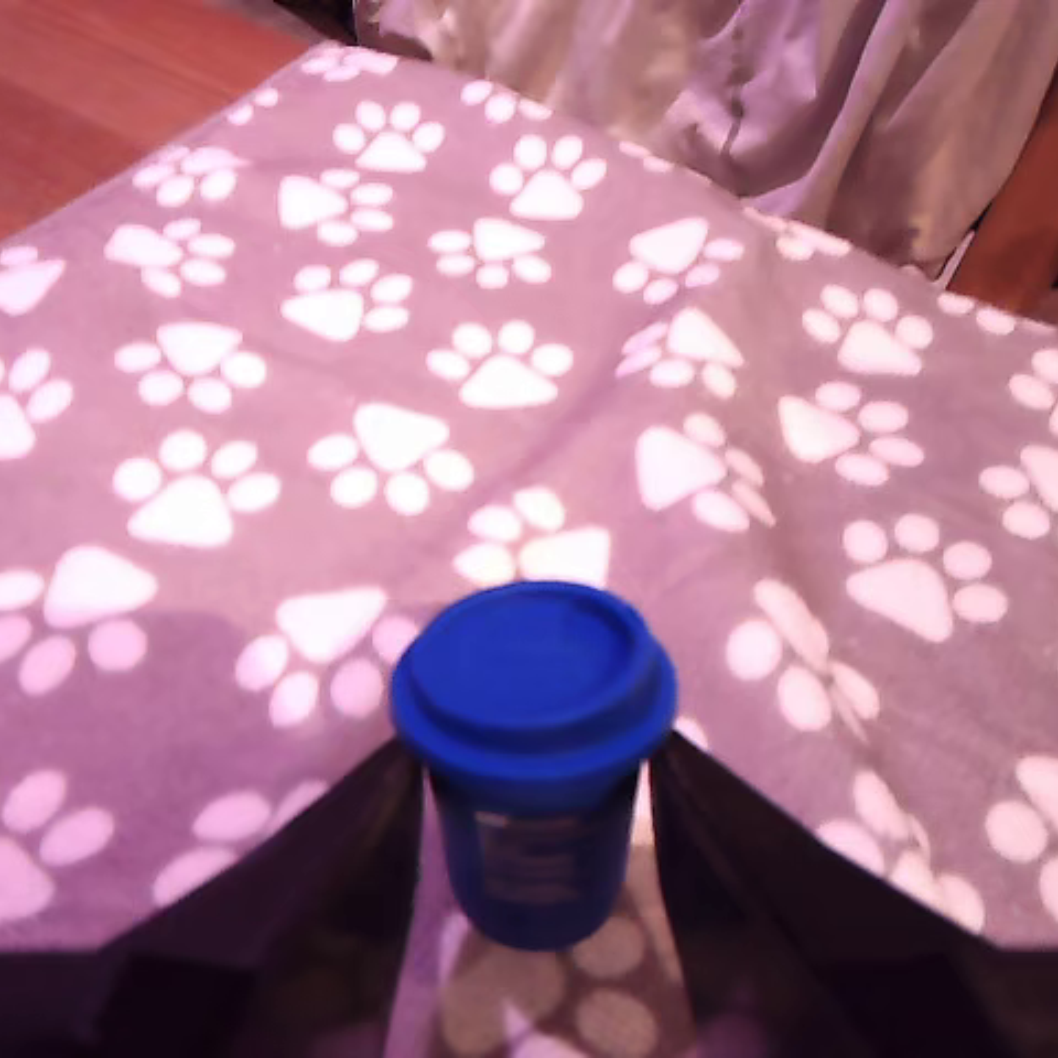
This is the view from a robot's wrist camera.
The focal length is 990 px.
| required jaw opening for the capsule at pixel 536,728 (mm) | 30 |
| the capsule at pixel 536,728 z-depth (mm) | 107 |
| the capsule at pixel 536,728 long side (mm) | 46 |
